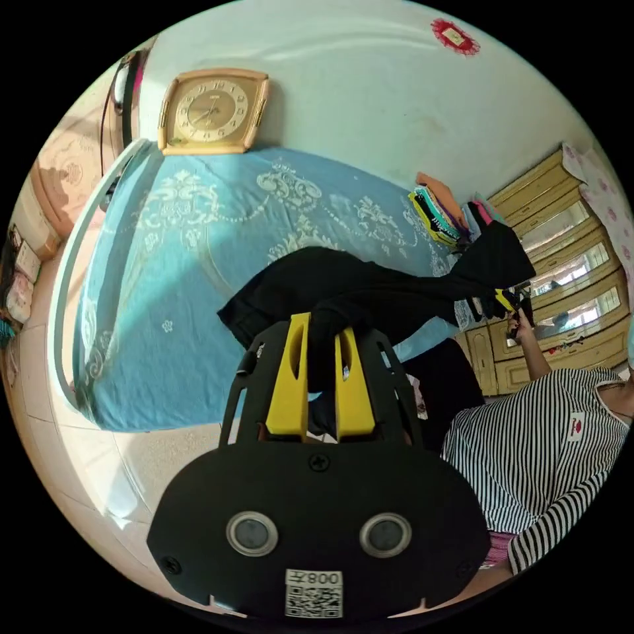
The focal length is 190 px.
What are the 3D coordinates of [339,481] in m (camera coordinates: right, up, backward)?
(0.006, -0.047, -0.043)

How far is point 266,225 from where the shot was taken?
22.54 inches

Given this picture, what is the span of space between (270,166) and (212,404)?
0.973 meters

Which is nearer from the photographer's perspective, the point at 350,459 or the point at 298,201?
the point at 350,459

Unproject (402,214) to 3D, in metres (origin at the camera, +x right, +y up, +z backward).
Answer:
(0.537, 0.705, -1.024)

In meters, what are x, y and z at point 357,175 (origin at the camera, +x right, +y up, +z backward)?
(0.239, 0.939, -0.949)

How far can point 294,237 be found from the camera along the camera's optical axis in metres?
0.607

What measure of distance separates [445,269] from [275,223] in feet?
3.613

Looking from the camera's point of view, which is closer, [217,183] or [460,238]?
[217,183]

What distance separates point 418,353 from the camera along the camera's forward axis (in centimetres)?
73.7

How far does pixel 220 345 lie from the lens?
421mm

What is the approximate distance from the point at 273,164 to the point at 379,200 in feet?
2.111

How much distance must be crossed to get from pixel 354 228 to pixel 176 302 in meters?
0.744

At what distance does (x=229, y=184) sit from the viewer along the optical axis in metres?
0.555

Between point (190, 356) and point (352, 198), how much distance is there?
3.220 feet

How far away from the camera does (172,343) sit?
366mm

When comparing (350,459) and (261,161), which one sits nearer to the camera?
(350,459)

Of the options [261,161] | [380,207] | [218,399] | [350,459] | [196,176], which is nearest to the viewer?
[350,459]

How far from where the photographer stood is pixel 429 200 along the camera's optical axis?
1084 mm

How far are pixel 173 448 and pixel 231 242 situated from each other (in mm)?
1274

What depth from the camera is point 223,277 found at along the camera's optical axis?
46.7 centimetres

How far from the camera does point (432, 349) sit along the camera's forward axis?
0.850m

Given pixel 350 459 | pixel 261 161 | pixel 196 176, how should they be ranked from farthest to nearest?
pixel 261 161 > pixel 196 176 > pixel 350 459
